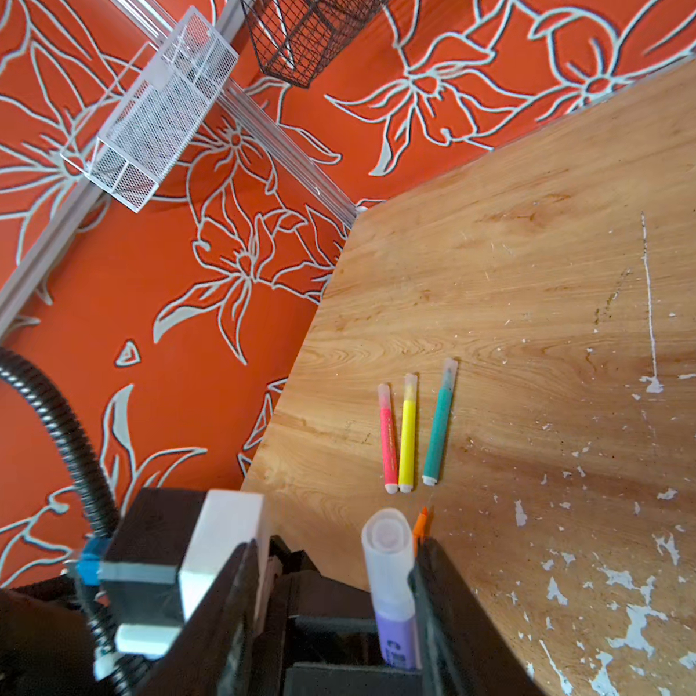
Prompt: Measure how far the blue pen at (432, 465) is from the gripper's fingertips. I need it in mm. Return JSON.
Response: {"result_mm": 331}

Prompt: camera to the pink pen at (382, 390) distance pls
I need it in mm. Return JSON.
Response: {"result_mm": 518}

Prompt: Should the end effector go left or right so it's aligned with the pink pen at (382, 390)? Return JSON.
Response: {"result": "right"}

